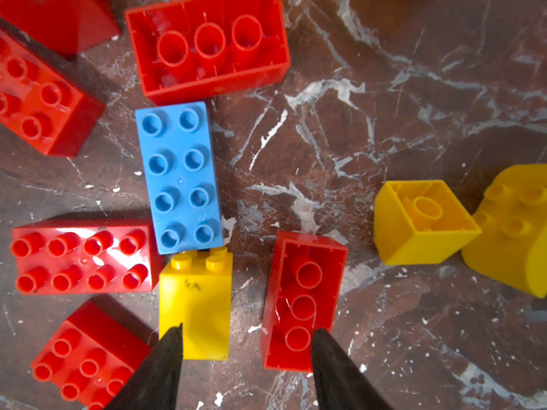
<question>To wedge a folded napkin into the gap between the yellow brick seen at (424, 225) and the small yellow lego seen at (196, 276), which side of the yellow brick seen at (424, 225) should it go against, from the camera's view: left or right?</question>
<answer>left</answer>
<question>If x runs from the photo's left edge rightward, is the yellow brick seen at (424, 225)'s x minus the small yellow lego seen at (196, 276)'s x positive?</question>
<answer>yes</answer>
